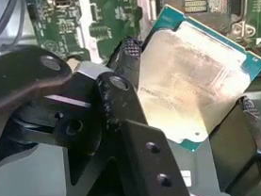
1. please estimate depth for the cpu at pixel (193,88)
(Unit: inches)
5.7
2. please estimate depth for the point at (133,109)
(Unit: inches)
4.0
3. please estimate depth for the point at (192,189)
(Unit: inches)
10.5
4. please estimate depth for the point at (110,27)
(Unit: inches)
13.1
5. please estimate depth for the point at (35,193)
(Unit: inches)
10.8
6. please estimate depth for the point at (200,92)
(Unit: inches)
5.7
